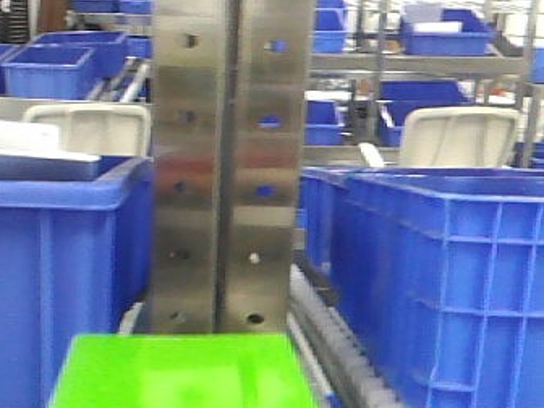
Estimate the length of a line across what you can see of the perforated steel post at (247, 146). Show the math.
True size ≈ 10.6 cm
Edges: (153, 145), (303, 148)
Size in the image = √((303 − 153)² + (148 − 145)²) = 150 px
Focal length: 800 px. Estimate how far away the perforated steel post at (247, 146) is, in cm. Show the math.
Depth = focal length × true size / size in the image = 800 × 10.6 / 150 = 56.5 cm
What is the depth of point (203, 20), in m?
0.545
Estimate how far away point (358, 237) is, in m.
0.778
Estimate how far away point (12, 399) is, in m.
0.532
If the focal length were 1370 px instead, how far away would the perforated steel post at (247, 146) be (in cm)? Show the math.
Depth = focal length × true size / size in the image = 1370 × 10.6 / 150 = 96.8 cm
